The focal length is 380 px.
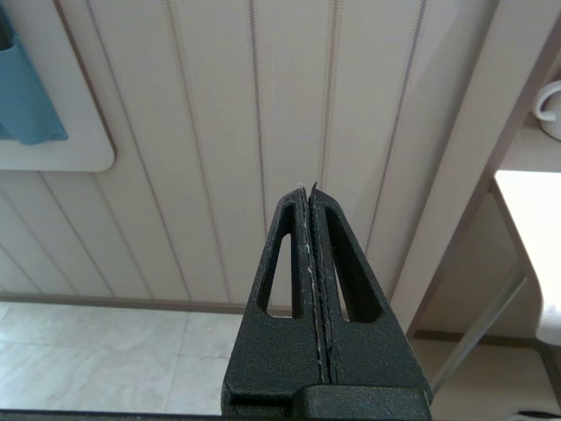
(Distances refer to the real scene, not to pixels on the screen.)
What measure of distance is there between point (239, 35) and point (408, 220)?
1.695 feet

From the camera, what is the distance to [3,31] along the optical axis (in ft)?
1.835

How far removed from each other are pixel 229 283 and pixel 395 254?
1.491 feet

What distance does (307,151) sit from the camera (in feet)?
2.392

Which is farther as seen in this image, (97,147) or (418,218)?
(418,218)

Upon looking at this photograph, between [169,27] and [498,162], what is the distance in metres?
0.504

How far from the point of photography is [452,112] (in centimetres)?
64.9

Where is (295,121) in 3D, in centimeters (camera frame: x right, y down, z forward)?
(2.9, -15.8, 68.4)

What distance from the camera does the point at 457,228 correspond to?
58.3 centimetres

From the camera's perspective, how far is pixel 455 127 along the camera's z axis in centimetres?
62.8

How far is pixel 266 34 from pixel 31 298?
3.645 feet

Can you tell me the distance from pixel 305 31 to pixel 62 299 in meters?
1.072

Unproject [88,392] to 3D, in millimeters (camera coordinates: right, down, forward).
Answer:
(-509, 483, 994)

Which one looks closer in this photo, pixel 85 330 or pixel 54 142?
pixel 54 142

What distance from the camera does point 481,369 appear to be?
104.2cm

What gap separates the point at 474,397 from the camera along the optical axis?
99.5 centimetres

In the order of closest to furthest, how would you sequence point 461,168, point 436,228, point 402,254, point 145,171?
1. point 461,168
2. point 436,228
3. point 145,171
4. point 402,254

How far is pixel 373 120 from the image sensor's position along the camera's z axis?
67.2 cm

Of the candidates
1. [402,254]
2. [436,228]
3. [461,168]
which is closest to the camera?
[461,168]

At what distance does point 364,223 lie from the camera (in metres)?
0.857

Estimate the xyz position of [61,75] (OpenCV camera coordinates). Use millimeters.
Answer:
(-363, -223, 627)

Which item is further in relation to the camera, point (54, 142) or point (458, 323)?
point (458, 323)

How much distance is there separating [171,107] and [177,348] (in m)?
0.704
